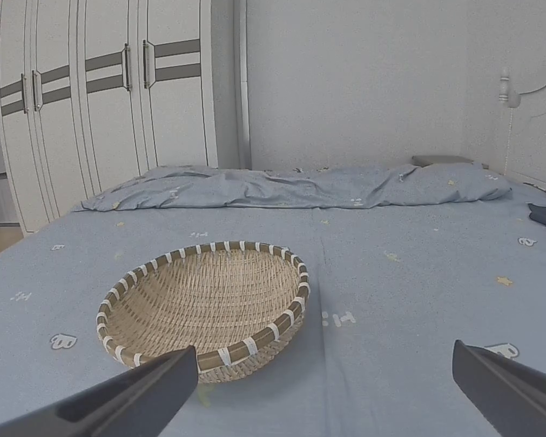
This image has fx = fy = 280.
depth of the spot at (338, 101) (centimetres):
171
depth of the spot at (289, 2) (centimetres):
152
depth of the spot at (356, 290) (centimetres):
44
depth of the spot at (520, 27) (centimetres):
88
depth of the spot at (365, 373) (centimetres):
29
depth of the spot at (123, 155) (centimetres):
144
